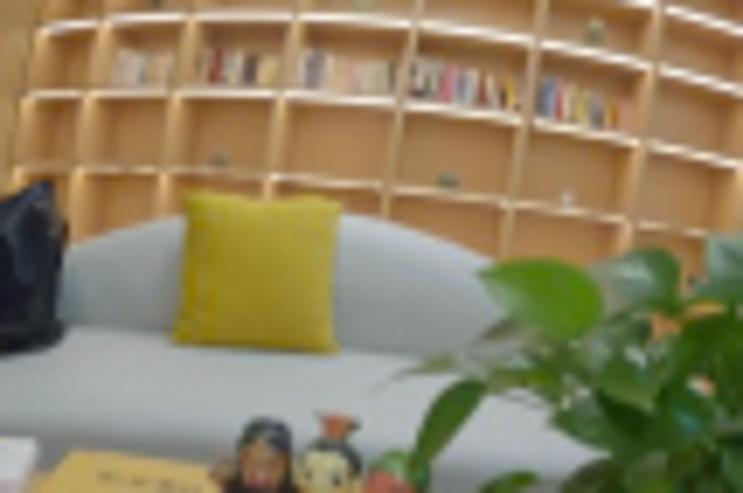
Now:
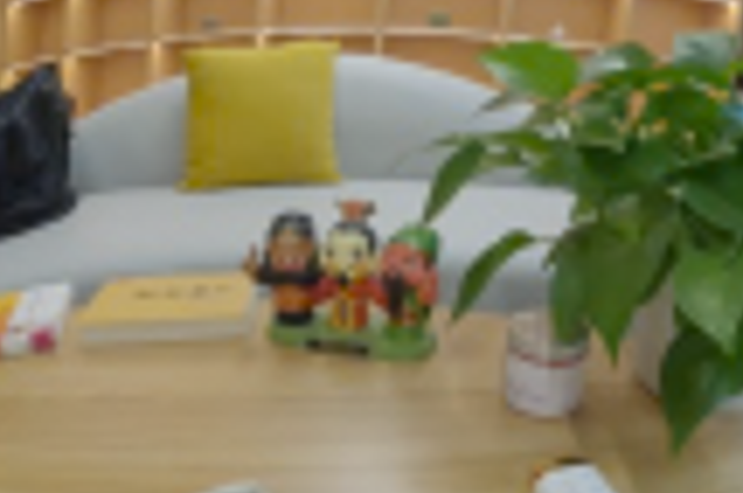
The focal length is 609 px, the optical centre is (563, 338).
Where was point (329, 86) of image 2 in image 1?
[331, 250]
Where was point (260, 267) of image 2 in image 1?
[230, 478]
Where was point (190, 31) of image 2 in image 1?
[199, 164]
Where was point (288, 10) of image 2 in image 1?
[297, 155]
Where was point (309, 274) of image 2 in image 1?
out of view
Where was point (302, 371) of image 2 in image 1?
out of view
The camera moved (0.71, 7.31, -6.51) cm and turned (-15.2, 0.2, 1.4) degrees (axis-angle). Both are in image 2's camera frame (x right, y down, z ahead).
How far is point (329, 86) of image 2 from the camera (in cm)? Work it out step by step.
In image 1: (331, 250)
Lens distortion: too large to triangulate
Depth ≈ 132.7 cm
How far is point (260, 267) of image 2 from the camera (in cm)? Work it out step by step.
In image 1: (230, 478)
Lens distortion: too large to triangulate
Depth ≈ 54.3 cm
